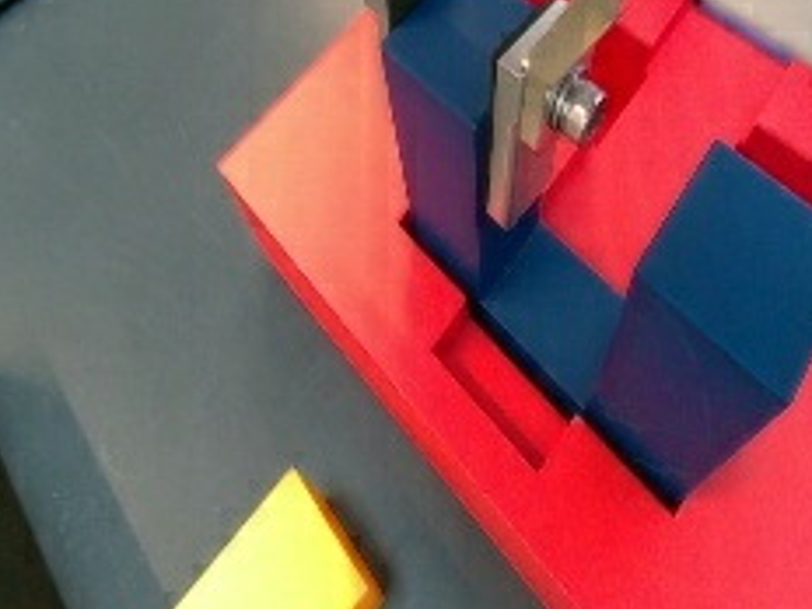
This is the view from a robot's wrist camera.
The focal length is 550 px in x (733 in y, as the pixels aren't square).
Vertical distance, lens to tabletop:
8.2 inches
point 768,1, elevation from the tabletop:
6.3 inches
